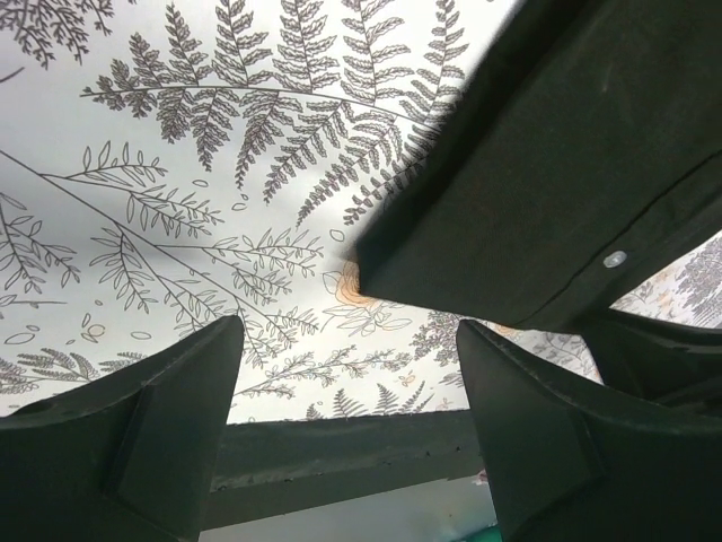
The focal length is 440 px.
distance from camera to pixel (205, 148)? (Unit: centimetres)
14.2cm

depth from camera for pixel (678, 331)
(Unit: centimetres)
31.2cm

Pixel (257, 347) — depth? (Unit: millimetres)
214mm

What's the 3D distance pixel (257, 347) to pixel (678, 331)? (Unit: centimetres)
29.5cm

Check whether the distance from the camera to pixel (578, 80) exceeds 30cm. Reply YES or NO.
NO

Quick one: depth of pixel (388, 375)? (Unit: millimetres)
288mm

